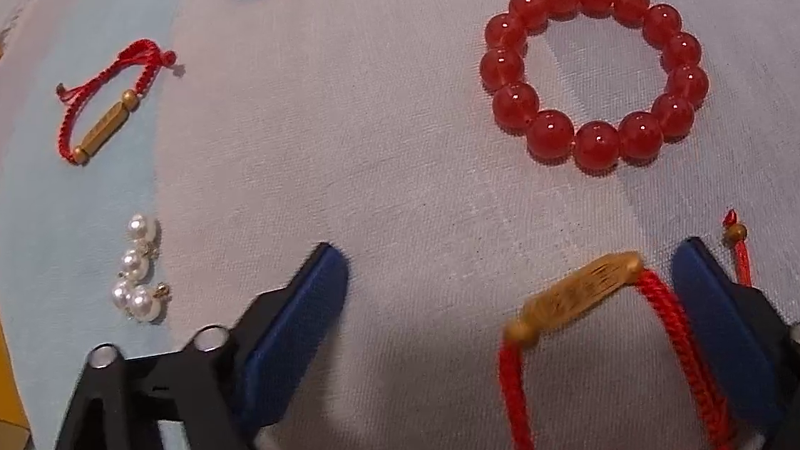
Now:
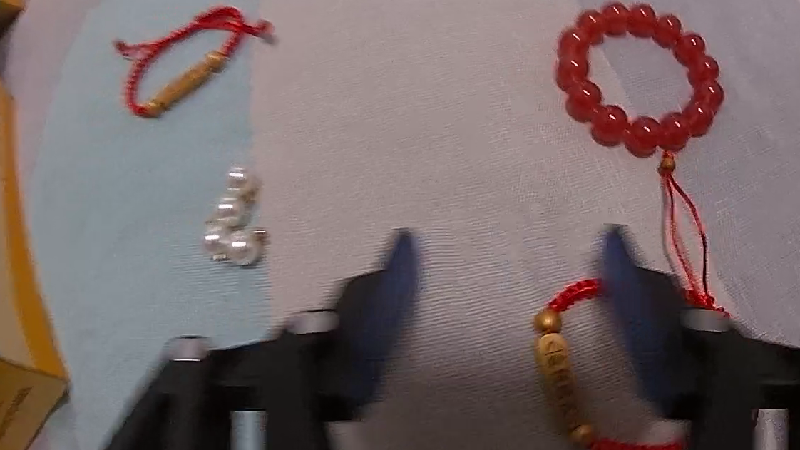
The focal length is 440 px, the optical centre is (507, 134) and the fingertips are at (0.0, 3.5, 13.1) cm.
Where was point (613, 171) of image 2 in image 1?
[557, 197]
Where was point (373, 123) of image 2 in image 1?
[270, 155]
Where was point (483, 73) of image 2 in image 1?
[394, 84]
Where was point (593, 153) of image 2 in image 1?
[530, 176]
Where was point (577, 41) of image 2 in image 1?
[506, 29]
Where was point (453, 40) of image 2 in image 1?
[364, 47]
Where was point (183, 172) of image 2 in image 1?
[101, 222]
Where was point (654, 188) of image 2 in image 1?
[615, 215]
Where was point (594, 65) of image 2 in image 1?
[532, 60]
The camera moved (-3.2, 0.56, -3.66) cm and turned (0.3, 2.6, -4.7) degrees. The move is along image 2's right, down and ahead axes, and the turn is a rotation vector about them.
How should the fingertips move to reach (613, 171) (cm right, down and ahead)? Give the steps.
In image 1: (557, 197)
Lens distortion: small
Corrected for the turn = (557, 197) rotated by (-0.3, -2.6, 4.7) degrees = (532, 202)
Disparity in x = 532 - 613 = -81 px
Pixels from centre = 532 - 507 = 25 px
Depth = (focal length * move right - pixels from centre * move ahead) / disparity = (440 * (-3.2) - 25 * (-3.66)) / (-81) = (-1408 - (-91.5)) / (-81) = -1316.5 / (-81) = 16.3 cm
Right of the camera = (x - centre x) * depth / focal length = (613 - 507) * 16.3 / 440 = 3.9 cm
Down from the camera = (y - centre y) * depth / focal length = (171 - 134) * 16.3 / 440 = 1.4 cm
From the fingertips = (right, down, depth) - fingertips = (3.9, 1.4, 16.3) - (0.0, 3.5, 13.1) = (3.9, -2.1, 3.2) cm
Between the fingers? no
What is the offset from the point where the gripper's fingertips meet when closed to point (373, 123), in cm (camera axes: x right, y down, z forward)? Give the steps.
In image 1: (270, 155)
Lens distortion: too large to triangulate
Estimated depth: about 15.8 cm
Right of the camera: about -5.0 cm
Down from the camera: about -0.4 cm
From the fingertips = (right, down, depth) - fingertips = (-5.0, -0.4, 15.8) - (0.0, 3.5, 13.1) = (-5.0, -3.9, 2.7) cm
Between the fingers? no
